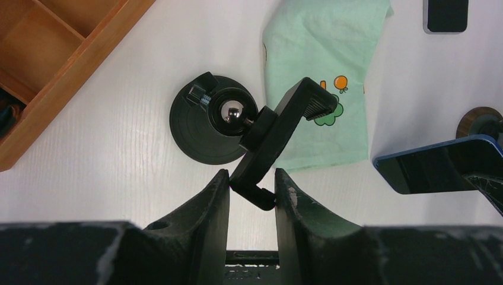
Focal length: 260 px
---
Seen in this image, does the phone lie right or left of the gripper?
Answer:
right
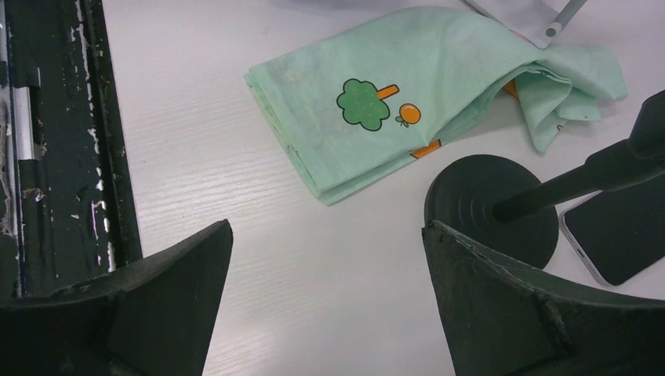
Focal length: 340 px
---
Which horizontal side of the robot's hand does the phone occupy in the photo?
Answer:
right
